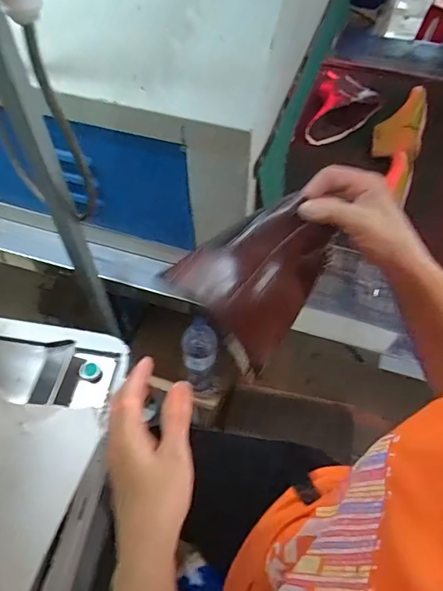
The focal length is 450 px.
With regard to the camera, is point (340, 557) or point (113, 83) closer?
point (340, 557)

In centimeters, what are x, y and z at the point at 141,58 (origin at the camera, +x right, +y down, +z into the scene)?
(-11.4, -33.8, 64.5)

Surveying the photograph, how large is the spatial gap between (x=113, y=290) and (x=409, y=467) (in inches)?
29.69

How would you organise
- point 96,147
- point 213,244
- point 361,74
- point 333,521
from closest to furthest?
point 333,521 < point 213,244 < point 96,147 < point 361,74

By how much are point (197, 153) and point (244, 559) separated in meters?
0.54

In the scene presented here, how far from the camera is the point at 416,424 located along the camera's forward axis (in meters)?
0.36

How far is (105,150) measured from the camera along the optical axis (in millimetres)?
746

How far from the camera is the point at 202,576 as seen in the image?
0.62 m

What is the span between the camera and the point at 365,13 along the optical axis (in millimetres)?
1583

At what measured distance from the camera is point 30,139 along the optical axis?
0.63 m

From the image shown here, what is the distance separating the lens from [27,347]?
26.55 inches

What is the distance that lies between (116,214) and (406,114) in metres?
0.78

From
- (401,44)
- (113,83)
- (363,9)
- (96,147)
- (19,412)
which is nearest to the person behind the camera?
(19,412)

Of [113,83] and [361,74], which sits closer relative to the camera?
[113,83]

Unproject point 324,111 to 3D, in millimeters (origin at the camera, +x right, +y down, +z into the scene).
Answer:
(262, -471, 1152)

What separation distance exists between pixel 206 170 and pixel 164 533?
525 millimetres

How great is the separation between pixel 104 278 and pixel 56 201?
0.760 feet

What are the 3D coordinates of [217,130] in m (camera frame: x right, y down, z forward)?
(-0.006, -0.234, 0.639)

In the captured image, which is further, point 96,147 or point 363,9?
point 363,9

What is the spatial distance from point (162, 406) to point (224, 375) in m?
0.96

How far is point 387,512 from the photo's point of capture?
31.5cm

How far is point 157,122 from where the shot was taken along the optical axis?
66.1 centimetres

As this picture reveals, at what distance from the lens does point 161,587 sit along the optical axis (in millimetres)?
294
